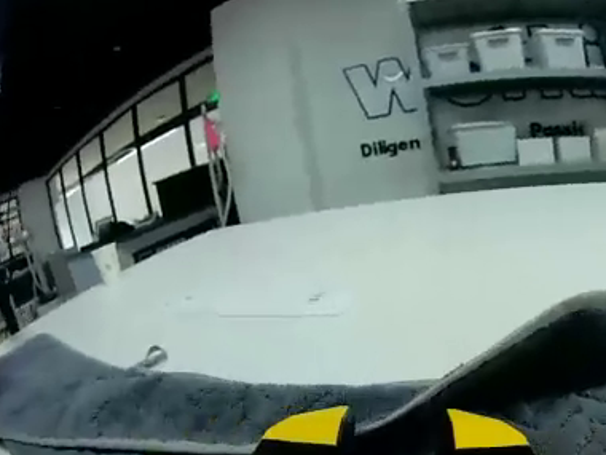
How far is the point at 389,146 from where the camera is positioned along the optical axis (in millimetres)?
2450

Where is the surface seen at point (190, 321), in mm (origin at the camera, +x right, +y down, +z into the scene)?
(-135, 104, 367)

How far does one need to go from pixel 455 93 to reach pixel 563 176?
38.53 inches

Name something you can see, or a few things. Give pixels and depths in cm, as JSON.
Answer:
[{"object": "grey towel", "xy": [383, 419], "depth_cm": 11.6}]

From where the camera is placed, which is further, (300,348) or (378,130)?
(378,130)

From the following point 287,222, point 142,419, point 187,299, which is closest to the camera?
point 142,419

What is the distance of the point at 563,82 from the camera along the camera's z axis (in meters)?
1.645

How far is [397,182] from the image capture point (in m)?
2.480

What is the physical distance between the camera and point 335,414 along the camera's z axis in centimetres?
9.8

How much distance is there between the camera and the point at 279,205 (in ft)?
9.034

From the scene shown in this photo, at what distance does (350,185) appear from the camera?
263.3 cm

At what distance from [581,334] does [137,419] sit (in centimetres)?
26.1

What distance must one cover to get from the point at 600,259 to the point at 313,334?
0.300m

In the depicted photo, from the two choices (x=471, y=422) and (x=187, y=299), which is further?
(x=187, y=299)

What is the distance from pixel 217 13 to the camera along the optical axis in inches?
104.19

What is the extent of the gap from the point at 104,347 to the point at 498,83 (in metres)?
2.310

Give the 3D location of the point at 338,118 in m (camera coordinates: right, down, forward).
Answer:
(0.253, -0.855, 2.557)

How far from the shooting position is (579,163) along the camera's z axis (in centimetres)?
149.3
